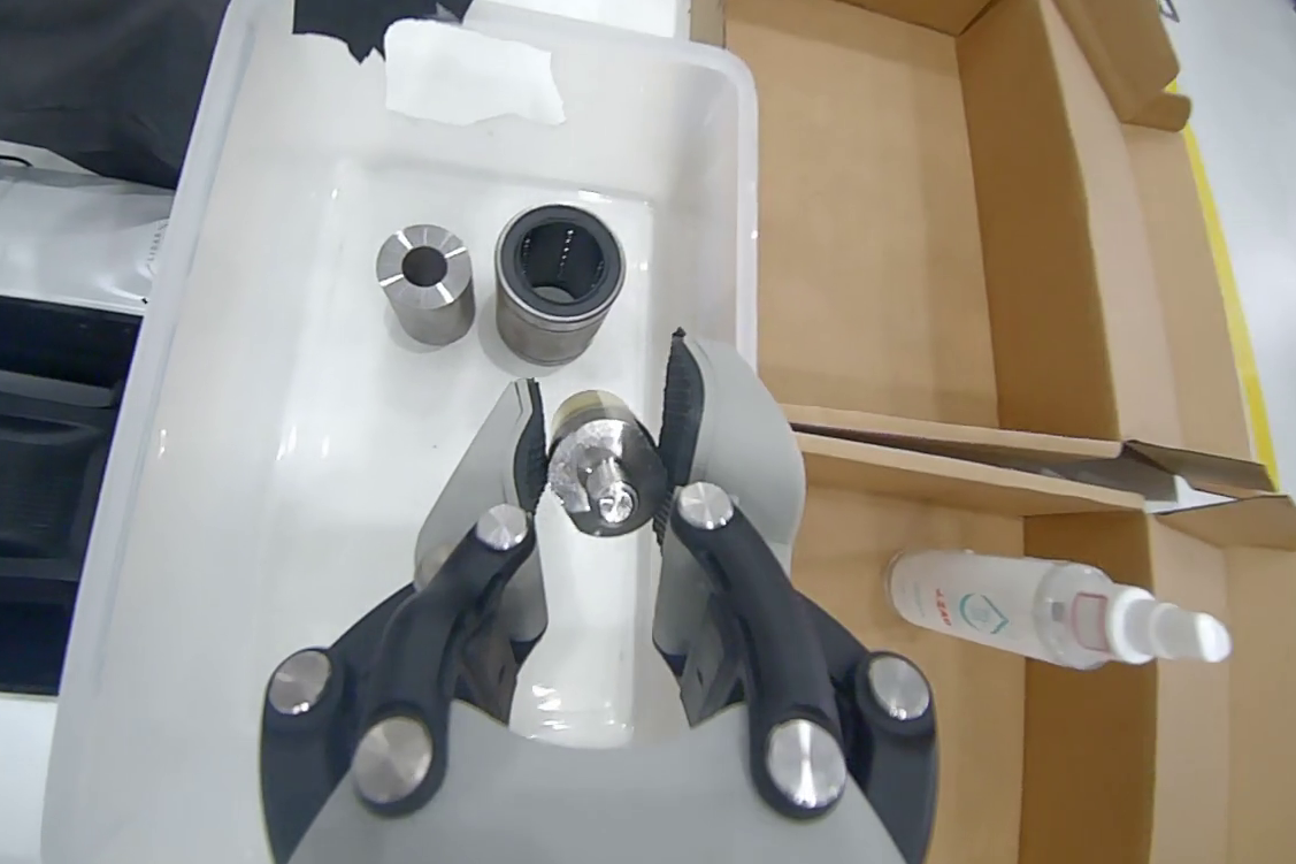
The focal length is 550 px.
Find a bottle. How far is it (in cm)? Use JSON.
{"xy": [1011, 614], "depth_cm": 20.9}
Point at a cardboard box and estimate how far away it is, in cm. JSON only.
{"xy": [1071, 785], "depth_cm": 25.3}
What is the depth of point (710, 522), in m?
0.086
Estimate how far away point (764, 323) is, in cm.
30.4
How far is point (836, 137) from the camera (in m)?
0.342
